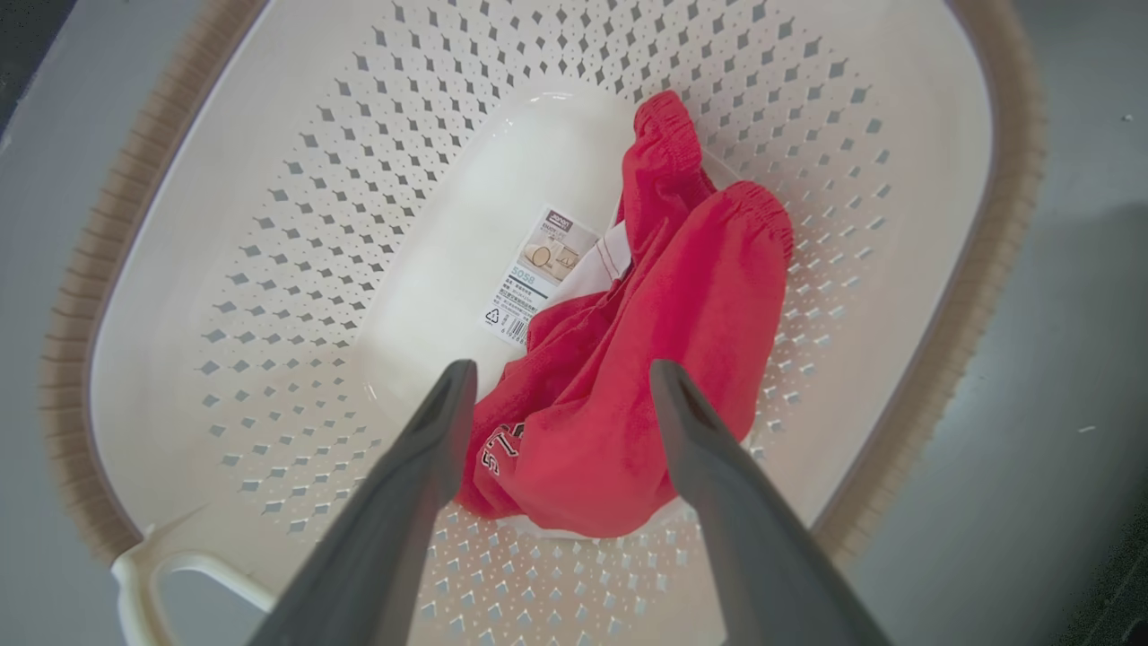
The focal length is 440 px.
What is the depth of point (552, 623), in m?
0.187
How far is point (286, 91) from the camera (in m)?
0.161
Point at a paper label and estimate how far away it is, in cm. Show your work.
Position in the image: (538, 270)
Edges: (502, 338), (572, 221)
Size in the image = √((572 - 502)² + (338 - 221)²) = 136 px
True size ≈ 8.7 cm
Depth = focal length × true size / size in the image = 440 × 8.7 / 136 = 28.1 cm
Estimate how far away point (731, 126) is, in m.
0.208
